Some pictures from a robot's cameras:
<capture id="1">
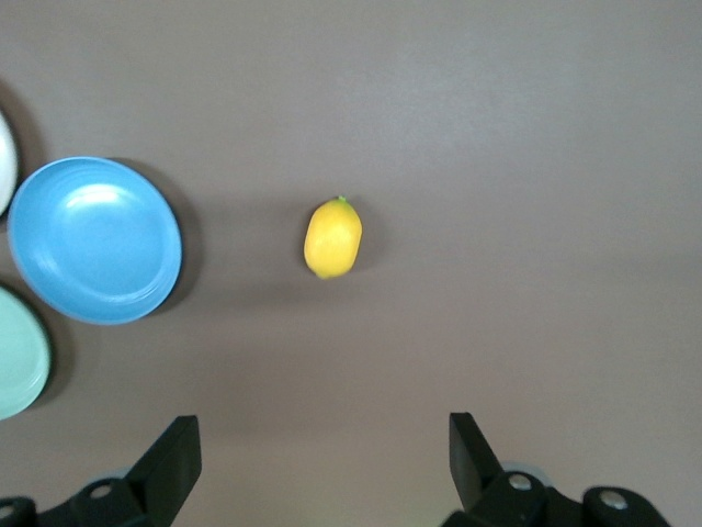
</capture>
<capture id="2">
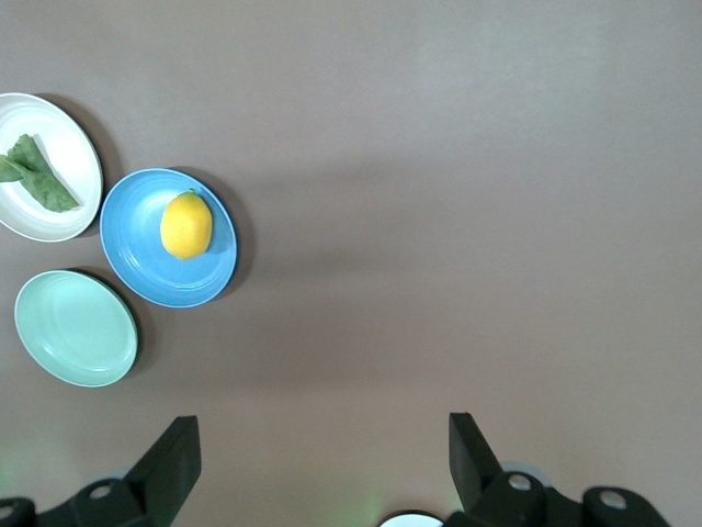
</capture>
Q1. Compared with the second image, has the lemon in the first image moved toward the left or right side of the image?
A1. right

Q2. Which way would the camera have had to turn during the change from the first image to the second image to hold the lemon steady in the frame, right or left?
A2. left

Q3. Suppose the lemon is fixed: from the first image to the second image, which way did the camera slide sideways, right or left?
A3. right

